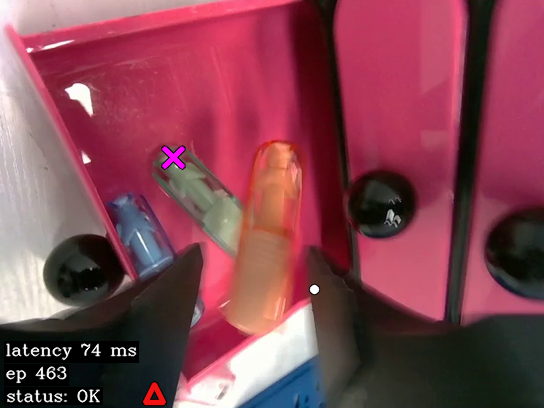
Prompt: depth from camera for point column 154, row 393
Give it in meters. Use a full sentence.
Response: Point column 154, row 393 is at a depth of 0.086 meters.

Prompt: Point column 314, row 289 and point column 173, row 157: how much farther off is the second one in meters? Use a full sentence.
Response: The front-to-back separation from point column 314, row 289 back to point column 173, row 157 is 0.045 meters.

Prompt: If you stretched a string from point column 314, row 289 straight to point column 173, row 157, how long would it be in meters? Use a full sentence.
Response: The 3D distance between point column 314, row 289 and point column 173, row 157 comes to 0.091 meters.

